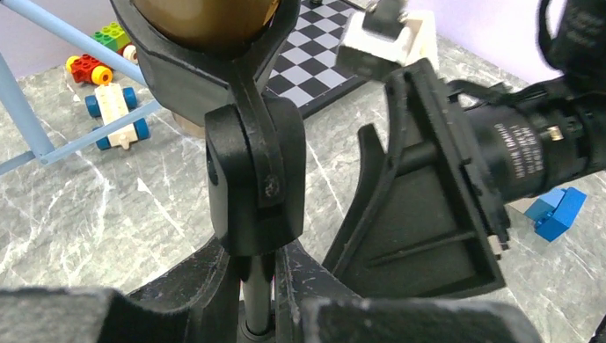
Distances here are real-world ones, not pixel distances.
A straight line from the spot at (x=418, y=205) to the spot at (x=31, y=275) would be 36.5 centimetres long.
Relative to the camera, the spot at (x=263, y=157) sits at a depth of 7.4 centimetres.
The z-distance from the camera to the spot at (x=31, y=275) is 34.2 centimetres.
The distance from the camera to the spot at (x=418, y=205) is 17.2 centimetres.
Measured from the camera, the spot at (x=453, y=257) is 16.9 centimetres away.
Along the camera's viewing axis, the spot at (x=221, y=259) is 9.8 centimetres out.
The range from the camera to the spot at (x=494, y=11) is 68.2 centimetres.
